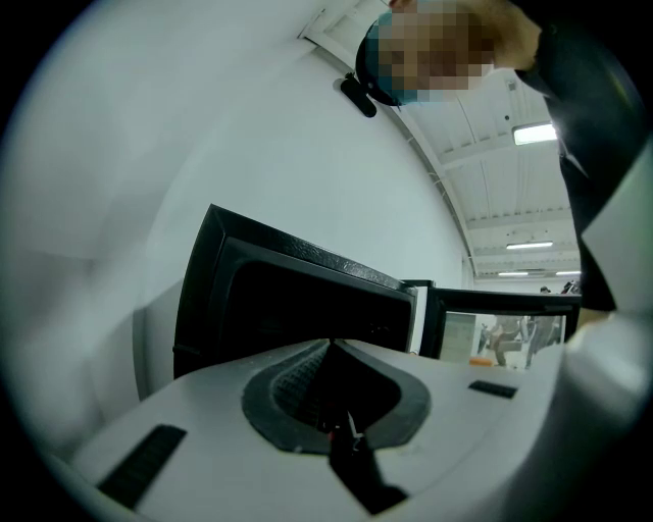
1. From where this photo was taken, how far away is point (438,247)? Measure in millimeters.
1674
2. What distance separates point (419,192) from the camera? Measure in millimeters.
1387
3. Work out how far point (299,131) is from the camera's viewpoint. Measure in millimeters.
535
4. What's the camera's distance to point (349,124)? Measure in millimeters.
746
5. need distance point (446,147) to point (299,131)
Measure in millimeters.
2286
